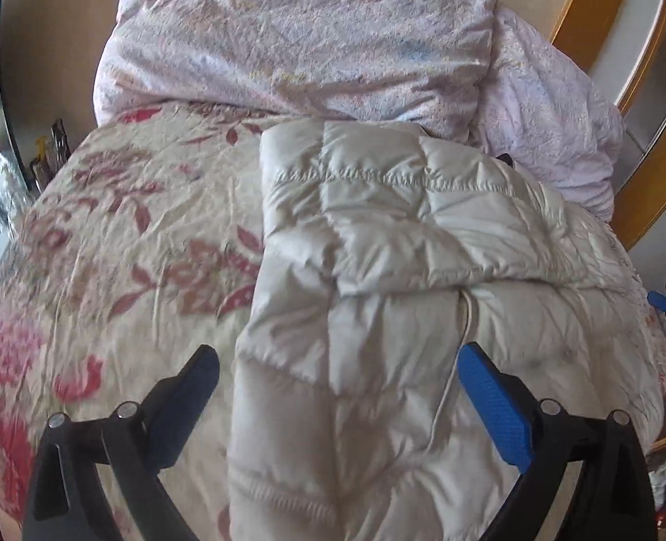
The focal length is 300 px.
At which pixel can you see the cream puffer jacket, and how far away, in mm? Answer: <389, 313>, 173 millimetres
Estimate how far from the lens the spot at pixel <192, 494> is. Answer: 111 millimetres
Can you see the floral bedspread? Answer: yes
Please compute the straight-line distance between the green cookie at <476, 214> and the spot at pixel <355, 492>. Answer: green cookie not visible
